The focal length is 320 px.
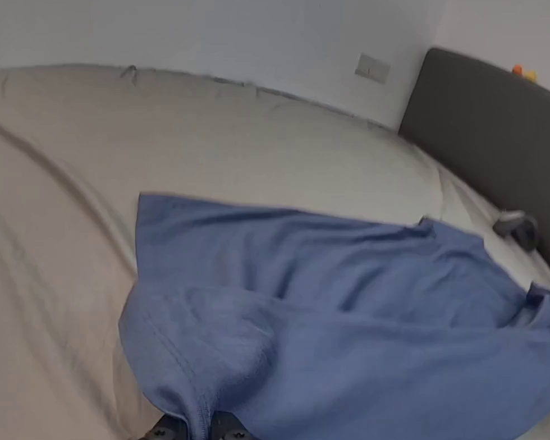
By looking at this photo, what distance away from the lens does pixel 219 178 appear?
48.3 centimetres

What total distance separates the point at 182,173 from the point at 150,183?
6.2 cm

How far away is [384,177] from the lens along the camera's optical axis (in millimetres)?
777

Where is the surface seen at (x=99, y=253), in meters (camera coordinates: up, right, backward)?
(-0.029, -0.168, -0.274)

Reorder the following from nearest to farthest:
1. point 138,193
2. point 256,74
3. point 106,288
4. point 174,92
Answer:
point 106,288
point 138,193
point 174,92
point 256,74

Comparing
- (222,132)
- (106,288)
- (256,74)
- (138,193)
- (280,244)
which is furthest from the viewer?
(256,74)

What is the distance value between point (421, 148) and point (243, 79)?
84.9 cm

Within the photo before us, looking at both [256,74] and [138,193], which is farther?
[256,74]

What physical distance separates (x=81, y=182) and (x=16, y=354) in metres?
0.267

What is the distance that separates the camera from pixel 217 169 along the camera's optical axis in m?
0.512

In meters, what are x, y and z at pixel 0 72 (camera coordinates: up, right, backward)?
(0.652, -1.001, -0.858)

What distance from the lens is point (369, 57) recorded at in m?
1.374

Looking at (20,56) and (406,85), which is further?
(406,85)

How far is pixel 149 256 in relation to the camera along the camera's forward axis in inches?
11.09

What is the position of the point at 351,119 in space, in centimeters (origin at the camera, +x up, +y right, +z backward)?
(45.0, 35.1, -139.0)

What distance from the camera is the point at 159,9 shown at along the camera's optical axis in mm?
1050

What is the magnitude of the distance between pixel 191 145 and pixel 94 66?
89.0 centimetres

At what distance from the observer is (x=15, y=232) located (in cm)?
25.9

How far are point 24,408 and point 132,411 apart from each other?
2.99 inches

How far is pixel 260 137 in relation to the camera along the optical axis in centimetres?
72.9

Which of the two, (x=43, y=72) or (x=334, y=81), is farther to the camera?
(x=334, y=81)

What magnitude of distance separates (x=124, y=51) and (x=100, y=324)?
49.85 inches

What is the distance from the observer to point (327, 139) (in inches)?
35.66
